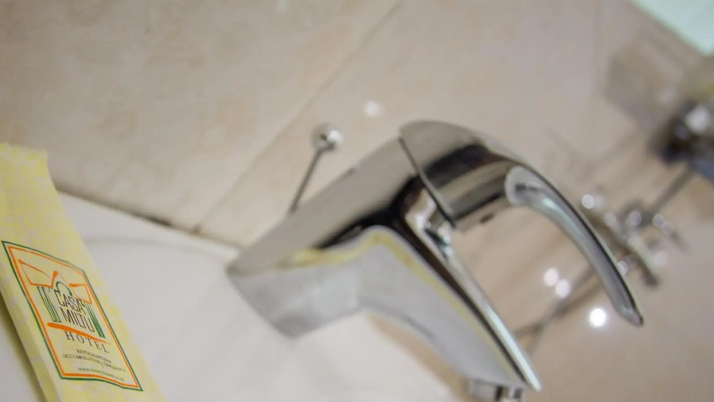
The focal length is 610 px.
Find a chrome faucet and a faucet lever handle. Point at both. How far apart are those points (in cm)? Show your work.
Chrome faucet: pixel (416, 253), depth ≈ 27.6 cm
Faucet lever handle: pixel (577, 232), depth ≈ 27.4 cm
Gap in the image plane ≈ 7.3 cm
Depth gap = 27.6 − 27.4 = 0.2 cm
Distance = √(gap in the image plane² + depth gap²) = √(7.3² + 0.2²) = 7.3 cm
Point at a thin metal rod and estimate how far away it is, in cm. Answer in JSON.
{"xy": [305, 180], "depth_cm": 34.1}
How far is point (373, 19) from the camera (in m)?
0.32
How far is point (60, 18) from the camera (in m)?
0.24
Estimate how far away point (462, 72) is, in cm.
38.2
